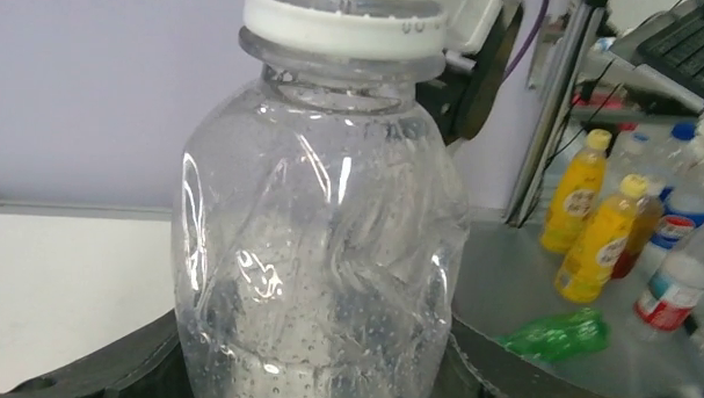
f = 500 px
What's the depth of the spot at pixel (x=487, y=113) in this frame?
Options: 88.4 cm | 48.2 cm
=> 48.2 cm
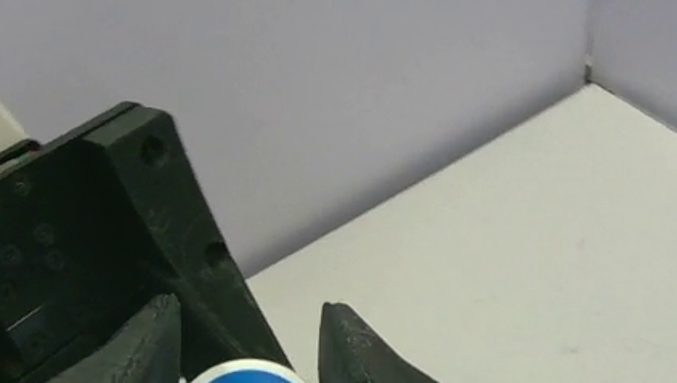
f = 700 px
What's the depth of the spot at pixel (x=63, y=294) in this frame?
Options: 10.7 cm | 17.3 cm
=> 17.3 cm
